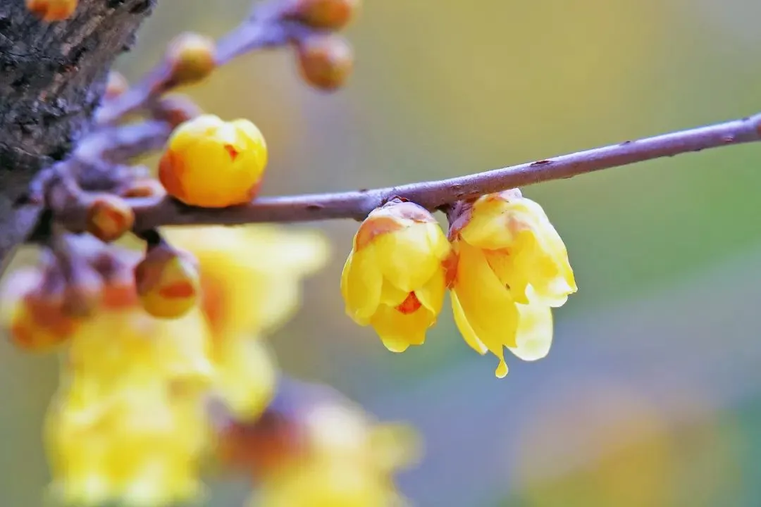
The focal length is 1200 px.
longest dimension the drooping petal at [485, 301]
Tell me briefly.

It's about 14 millimetres long.

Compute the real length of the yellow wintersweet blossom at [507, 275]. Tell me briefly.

Best guess, 20 millimetres.

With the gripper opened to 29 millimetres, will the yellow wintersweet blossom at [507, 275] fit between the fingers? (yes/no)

yes

